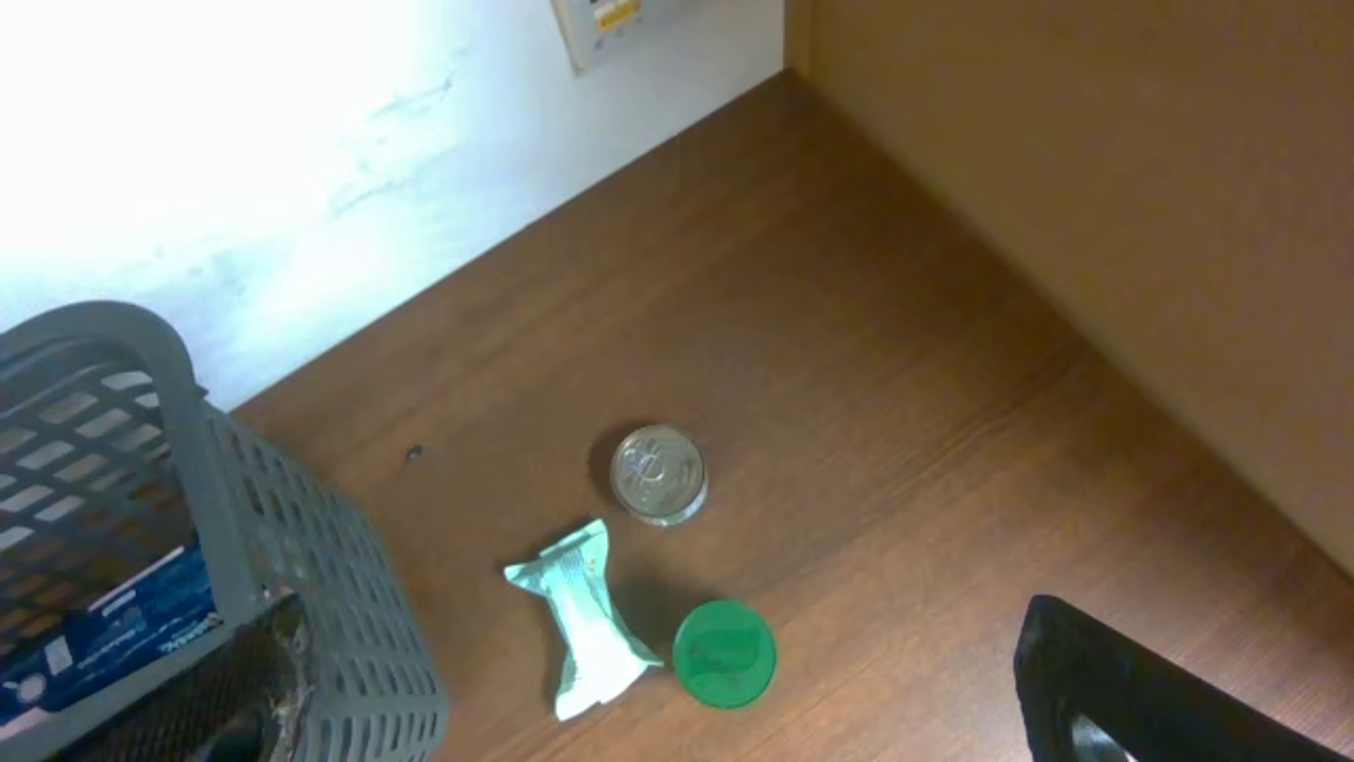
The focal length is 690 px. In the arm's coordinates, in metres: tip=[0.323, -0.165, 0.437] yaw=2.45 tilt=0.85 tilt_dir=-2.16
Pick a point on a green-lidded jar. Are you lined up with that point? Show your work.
Green-lidded jar: at (726, 638)
Spot straight below the gripper: (737, 669)
Error right in the picture ≈ -0.006 m
Error up in the picture ≈ 0.018 m
Picture right, in the arm's axes = (cos(yaw), sin(yaw)) = (cos(2.45), sin(2.45)) = (-0.770, 0.638)
Picture up, in the arm's axes = (-sin(yaw), cos(yaw)) = (-0.638, -0.770)
Move = error right * picture right + error up * picture up = -0.006 * (-0.770, 0.638) + 0.018 * (-0.638, -0.770) = (-0.007, -0.018) m
Target = tip + move = (0.323, -0.165) + (-0.007, -0.018) = (0.316, -0.183) m
Length of the move = sqrt((-0.007)^2 + (-0.018)^2) = 0.019 m
Lined up (within 0.02 m)? 0.019 < 0.02, so yes
